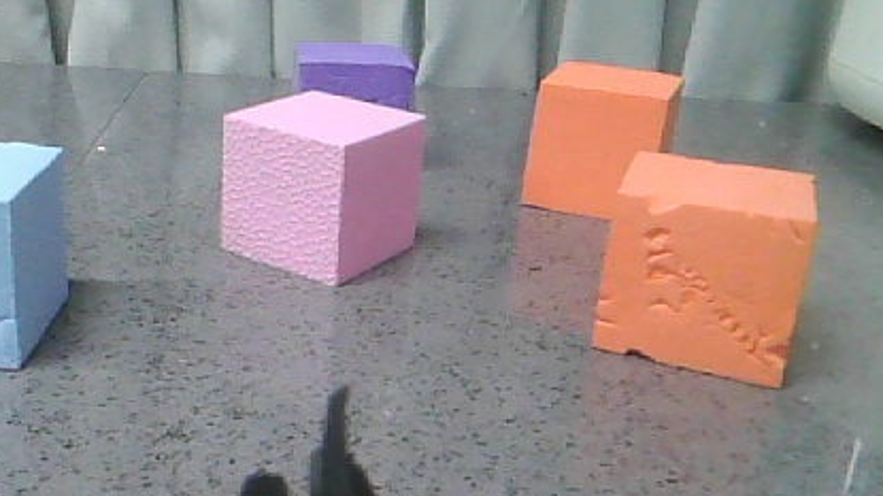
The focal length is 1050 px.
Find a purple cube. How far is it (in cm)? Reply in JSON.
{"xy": [375, 75], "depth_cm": 53.9}
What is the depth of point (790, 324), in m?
0.347
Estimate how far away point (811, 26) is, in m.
0.738
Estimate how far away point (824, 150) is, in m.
0.638
